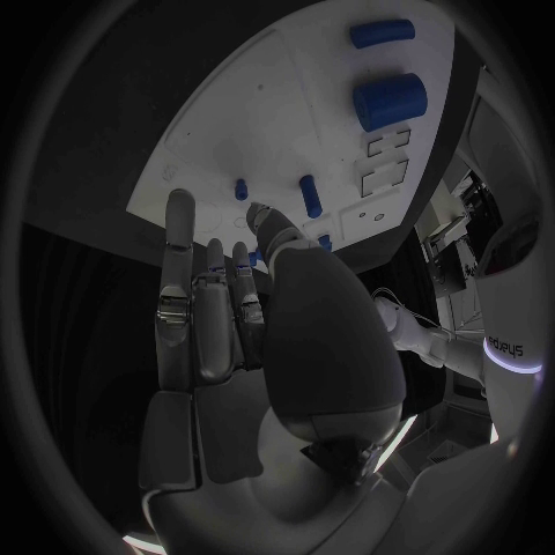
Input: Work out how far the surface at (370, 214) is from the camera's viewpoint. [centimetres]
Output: ~24.4 centimetres.
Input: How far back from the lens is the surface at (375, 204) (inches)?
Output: ~8.6 inches.
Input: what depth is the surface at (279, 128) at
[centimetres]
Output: ~10.5 centimetres.
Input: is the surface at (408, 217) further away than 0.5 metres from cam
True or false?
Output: False.
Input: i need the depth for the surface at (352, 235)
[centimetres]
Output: ~31.3 centimetres.
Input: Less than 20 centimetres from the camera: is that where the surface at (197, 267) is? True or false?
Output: False.
